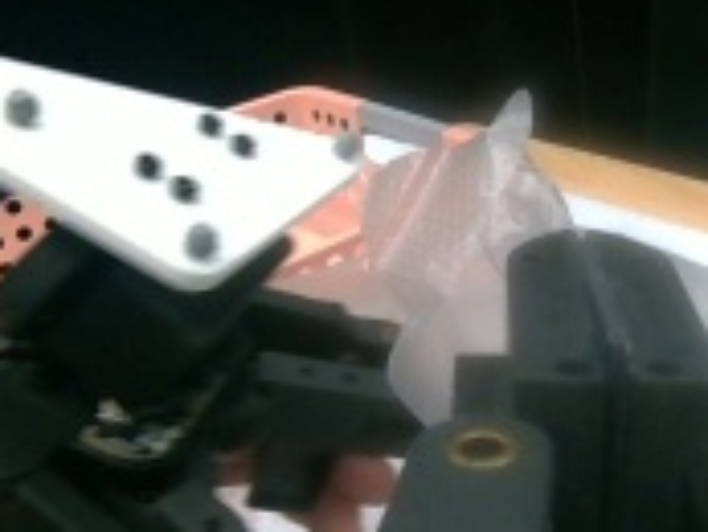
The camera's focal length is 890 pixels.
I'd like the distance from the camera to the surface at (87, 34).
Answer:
~4.1 feet.
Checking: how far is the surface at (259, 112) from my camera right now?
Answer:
~1.9 feet.
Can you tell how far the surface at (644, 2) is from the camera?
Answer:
~4.5 feet.
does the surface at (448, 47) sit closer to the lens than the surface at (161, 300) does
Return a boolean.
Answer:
False
